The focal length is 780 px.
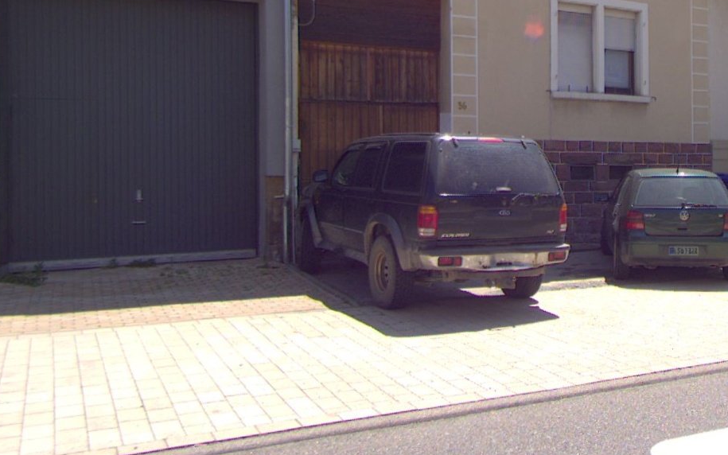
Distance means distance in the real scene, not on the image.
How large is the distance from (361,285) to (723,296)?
166 inches

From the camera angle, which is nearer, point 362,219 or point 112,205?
point 362,219

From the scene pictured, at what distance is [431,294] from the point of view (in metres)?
8.66

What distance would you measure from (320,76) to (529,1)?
381 cm

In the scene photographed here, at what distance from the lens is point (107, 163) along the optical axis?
11.3m

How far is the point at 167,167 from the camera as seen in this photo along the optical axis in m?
11.6

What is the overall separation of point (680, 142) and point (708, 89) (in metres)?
1.30

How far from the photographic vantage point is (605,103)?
44.6 ft

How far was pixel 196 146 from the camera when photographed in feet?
38.6

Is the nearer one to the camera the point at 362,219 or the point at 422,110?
the point at 362,219

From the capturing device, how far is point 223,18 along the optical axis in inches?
464

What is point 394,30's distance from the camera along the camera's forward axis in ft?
41.1

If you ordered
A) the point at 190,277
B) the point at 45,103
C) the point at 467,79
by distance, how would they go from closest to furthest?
the point at 190,277
the point at 45,103
the point at 467,79

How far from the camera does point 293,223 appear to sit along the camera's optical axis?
40.3 ft

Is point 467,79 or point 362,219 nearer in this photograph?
point 362,219

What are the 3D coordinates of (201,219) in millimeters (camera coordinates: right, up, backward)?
(-2250, 121, -11801)

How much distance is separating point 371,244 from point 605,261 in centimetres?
446

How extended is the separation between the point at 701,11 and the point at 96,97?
10791 mm

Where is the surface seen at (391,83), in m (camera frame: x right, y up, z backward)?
(0.46, 2.24, -12.72)

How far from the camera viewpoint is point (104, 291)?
356 inches

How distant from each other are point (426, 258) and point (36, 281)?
16.1 ft

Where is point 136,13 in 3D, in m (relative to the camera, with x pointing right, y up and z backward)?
(-3.07, 2.86, -11.37)

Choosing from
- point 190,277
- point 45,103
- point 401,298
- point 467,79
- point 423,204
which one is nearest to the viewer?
point 423,204
